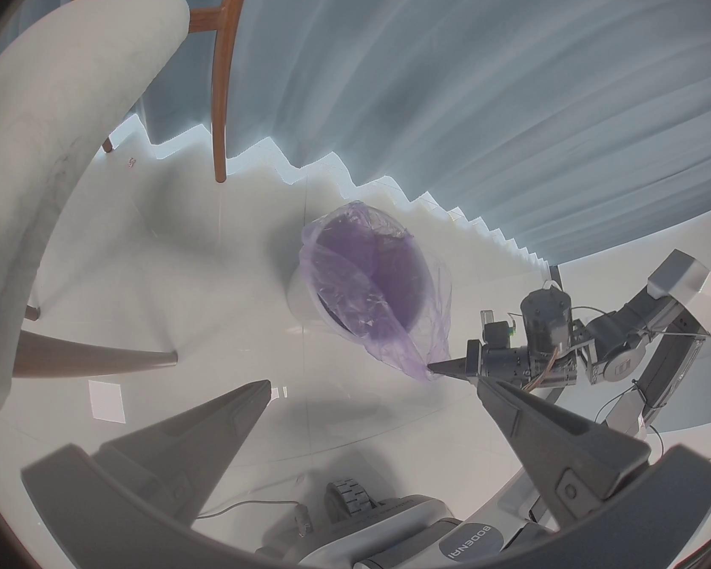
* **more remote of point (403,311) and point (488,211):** point (488,211)
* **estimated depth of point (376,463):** 50.3 centimeters
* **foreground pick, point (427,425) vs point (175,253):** point (175,253)
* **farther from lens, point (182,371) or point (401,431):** point (401,431)
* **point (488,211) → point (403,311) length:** 70.3 centimeters
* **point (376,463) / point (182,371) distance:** 52.5 centimeters
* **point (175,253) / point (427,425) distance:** 82.0 centimeters
